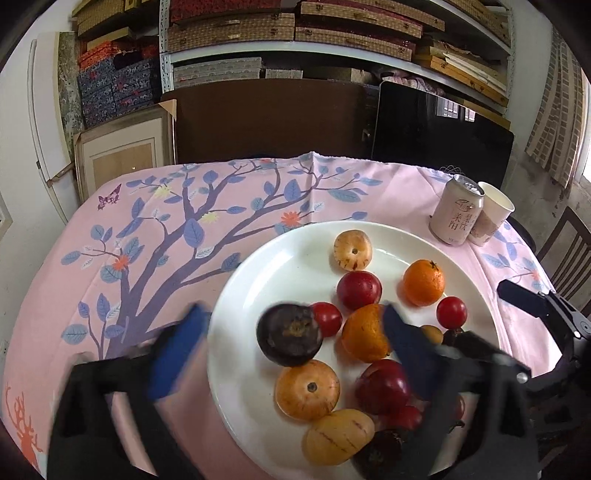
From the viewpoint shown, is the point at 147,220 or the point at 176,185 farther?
the point at 176,185

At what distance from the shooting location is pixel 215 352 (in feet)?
0.44

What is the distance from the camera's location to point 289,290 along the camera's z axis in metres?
0.20

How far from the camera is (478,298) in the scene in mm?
169

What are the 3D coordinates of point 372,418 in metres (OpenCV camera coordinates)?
(0.054, 0.118, 0.112)

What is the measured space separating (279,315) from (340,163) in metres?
0.36

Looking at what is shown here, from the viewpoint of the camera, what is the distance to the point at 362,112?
0.84 m

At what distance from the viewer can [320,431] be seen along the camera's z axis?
0.09m

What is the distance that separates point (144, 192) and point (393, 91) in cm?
93.1

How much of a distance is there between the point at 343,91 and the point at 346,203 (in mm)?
750

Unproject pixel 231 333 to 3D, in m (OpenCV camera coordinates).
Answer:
(-0.045, 0.066, 0.153)

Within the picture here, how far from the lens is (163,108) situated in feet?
2.35

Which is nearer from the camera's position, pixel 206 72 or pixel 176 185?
pixel 176 185

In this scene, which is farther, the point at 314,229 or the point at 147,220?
the point at 147,220

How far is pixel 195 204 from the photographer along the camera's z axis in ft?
1.01

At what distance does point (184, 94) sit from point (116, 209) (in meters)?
0.74

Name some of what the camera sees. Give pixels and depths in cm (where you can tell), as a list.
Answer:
- chair (569,251)
- white plate (259,281): 19.1 cm
- dark purple fruit (289,335): 12.4 cm

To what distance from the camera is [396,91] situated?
0.70 meters
